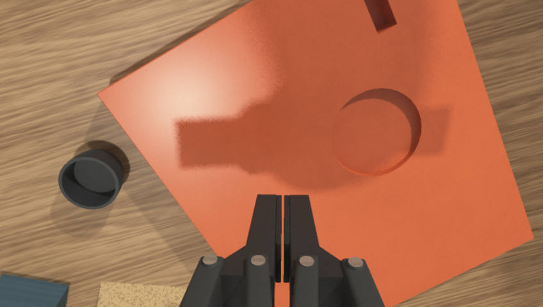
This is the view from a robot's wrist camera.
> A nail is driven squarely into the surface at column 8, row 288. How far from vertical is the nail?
Roughly 90 deg
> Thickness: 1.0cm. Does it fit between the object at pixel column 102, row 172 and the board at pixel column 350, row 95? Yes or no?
Yes
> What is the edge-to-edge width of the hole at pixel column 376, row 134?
Roughly 5.0cm
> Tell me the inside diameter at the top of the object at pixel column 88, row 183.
Roughly 2.8cm
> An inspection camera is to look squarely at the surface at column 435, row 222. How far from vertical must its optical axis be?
Roughly 0 deg
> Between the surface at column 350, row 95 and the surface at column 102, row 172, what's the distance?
Roughly 14.4cm
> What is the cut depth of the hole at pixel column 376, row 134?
Roughly 0.4cm
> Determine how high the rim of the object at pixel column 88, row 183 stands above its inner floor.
Roughly 1.4cm
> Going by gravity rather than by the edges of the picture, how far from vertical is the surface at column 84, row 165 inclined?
Roughly 90 deg
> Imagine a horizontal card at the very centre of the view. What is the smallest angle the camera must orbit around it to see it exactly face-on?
Roughly 21 deg
